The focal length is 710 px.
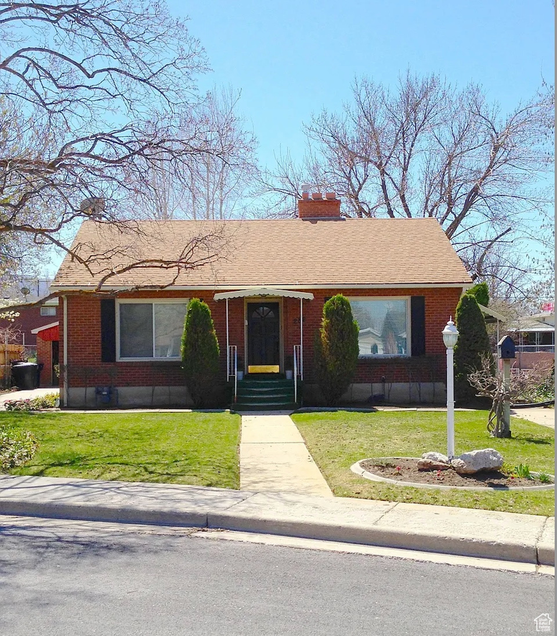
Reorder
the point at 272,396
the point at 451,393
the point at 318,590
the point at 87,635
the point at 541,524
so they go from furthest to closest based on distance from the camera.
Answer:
the point at 272,396, the point at 451,393, the point at 541,524, the point at 318,590, the point at 87,635

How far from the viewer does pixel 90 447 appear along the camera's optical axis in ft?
36.0

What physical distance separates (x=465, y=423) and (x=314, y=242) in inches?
334

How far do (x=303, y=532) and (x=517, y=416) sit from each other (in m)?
9.80

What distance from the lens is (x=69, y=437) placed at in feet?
39.5

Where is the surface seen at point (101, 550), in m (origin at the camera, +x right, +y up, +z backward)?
(-1.54, -2.03, -6.20)

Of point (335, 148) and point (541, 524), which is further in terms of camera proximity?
point (335, 148)

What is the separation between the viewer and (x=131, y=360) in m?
17.8

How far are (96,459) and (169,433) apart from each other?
2.50 metres

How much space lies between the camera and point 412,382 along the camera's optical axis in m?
18.0

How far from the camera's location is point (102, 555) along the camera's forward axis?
6027mm

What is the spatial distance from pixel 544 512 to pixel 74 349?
13.3 metres

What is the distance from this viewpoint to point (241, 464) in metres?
9.91

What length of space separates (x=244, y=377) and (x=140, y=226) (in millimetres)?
5205

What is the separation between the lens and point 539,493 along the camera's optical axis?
25.5 feet

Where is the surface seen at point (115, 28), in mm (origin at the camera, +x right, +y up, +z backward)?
(-2773, 4911, -12070)

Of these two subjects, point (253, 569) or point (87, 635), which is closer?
point (87, 635)

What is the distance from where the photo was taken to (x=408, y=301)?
1820cm

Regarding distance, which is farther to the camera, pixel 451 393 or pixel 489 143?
pixel 489 143

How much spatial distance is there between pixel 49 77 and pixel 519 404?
42.9 ft

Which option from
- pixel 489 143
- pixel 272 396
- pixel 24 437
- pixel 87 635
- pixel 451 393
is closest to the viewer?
pixel 87 635

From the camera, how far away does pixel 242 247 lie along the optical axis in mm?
20141

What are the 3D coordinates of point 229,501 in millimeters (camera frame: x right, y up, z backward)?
(-528, -1971, -7652)
